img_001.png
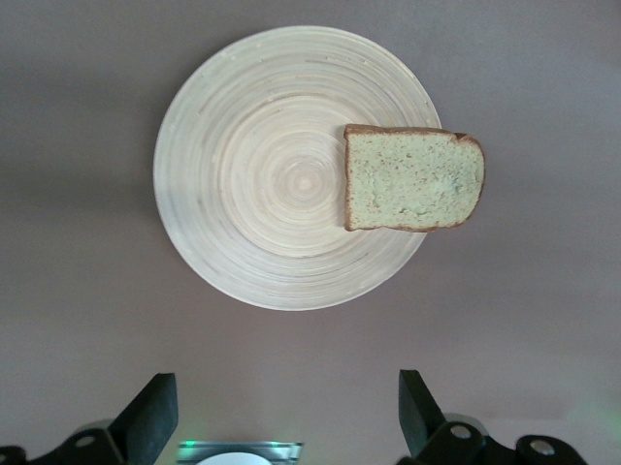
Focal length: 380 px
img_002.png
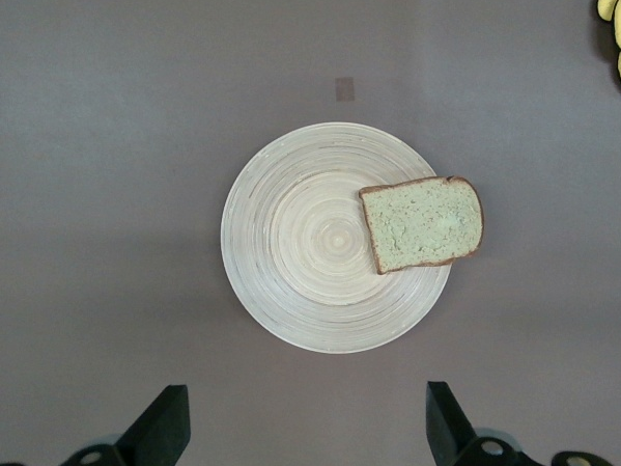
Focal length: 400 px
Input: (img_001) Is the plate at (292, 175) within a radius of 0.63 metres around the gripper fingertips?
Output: yep
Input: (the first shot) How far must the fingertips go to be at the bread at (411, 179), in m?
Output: Distance from the fingertips to the bread at (411, 179): 0.279 metres.
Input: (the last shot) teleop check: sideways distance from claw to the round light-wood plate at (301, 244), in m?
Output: To be in line with the round light-wood plate at (301, 244), the fingertips should slide 0.036 metres left.
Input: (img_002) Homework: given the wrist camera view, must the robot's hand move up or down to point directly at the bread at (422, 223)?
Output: Aiming the end effector at the bread at (422, 223) requires, in the camera image, a move up.
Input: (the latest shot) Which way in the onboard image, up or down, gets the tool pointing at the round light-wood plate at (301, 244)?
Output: The gripper, to aim squarely at the round light-wood plate at (301, 244), must move in the image up.
